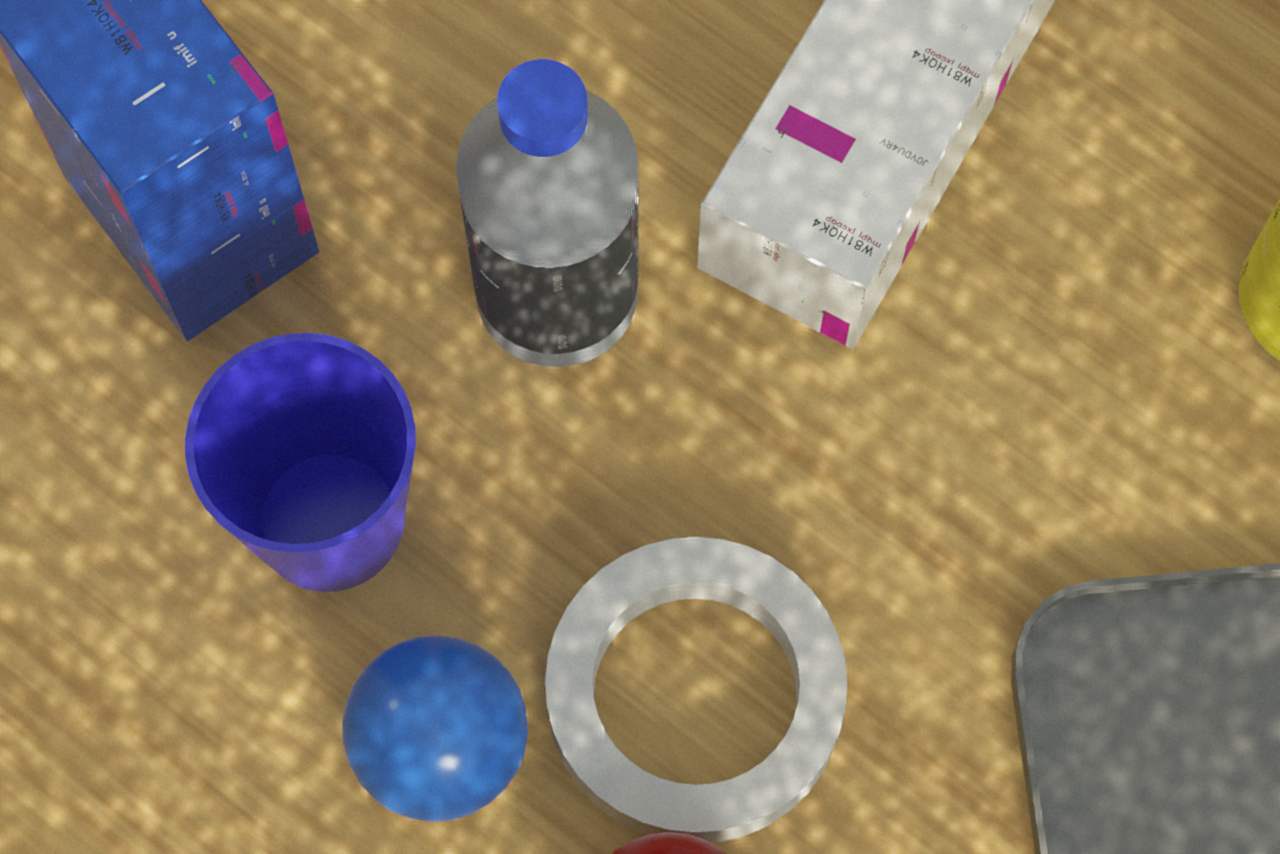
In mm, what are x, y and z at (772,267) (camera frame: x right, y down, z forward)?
(50, -60, 1046)

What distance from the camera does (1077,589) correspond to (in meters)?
1.034

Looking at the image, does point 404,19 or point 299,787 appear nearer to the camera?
point 299,787

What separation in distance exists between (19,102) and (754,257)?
307 millimetres

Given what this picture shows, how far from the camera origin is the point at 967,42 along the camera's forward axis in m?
1.048

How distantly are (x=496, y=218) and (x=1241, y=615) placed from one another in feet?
1.056

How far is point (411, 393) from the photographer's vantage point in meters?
1.073

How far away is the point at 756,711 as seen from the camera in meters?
1.033

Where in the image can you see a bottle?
(551, 216)

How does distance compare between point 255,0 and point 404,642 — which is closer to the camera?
point 404,642

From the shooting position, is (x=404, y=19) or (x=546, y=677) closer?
(x=546, y=677)

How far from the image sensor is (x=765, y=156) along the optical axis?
3.389ft

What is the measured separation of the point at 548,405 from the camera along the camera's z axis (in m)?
1.071

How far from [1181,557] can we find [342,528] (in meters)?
0.319

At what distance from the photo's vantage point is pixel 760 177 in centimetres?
103.0

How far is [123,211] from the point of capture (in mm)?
972

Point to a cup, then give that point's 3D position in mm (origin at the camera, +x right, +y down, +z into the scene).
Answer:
(305, 457), at (-128, 12, 1059)

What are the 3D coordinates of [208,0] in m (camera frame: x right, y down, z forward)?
(-0.176, -0.174, 1.127)

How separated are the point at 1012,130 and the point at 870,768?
26.7cm
